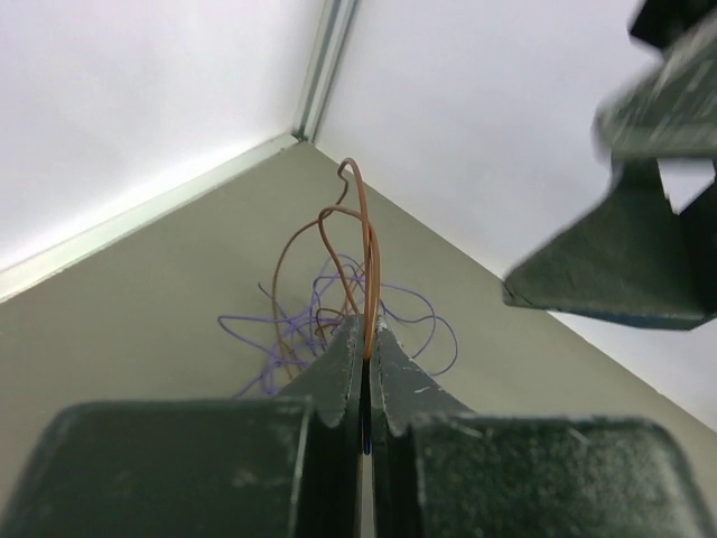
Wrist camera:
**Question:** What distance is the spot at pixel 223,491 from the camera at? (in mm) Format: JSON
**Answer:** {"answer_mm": 30}

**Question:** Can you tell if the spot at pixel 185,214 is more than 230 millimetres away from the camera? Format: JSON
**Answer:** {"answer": true}

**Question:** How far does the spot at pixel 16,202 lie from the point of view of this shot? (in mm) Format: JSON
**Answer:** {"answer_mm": 329}

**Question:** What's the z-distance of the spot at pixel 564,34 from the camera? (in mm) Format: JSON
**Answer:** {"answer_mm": 419}

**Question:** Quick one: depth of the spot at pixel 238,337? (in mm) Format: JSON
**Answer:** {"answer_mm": 369}

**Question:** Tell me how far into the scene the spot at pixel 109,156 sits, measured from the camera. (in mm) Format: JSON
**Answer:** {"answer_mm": 377}

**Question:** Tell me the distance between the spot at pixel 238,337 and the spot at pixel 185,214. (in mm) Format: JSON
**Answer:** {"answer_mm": 149}

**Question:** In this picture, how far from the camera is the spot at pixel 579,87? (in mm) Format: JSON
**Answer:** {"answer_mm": 436}

